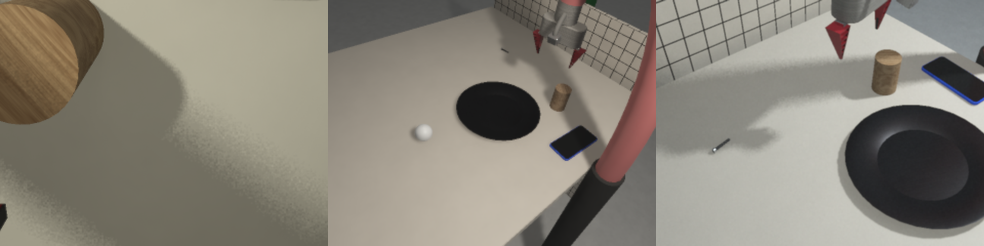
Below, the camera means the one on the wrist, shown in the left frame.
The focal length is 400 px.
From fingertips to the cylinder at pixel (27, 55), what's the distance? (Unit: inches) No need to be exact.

4in

